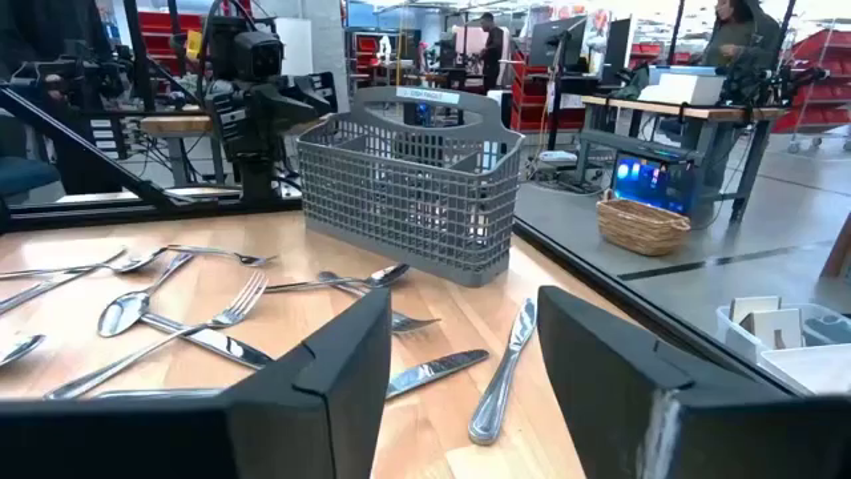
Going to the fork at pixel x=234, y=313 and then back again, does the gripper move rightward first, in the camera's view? No.
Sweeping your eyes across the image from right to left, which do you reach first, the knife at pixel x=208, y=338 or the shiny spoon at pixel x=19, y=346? The knife.
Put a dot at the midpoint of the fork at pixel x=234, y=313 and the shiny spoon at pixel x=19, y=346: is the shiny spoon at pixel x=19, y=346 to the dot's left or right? Left.
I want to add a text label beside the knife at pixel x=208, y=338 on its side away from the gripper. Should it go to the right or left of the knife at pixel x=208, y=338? Left.
